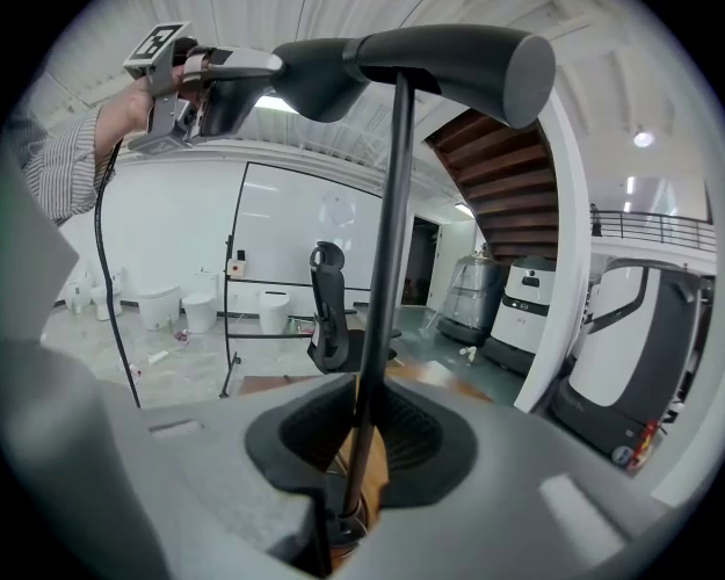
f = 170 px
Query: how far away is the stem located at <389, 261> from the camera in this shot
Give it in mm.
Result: 86 millimeters
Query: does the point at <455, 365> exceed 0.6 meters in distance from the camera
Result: Yep
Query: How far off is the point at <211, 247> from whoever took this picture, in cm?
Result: 219.2 centimeters
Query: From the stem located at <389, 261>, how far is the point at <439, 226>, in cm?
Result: 442.8 centimeters
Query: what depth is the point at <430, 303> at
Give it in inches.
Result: 156.1 inches
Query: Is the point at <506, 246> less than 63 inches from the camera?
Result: Nope
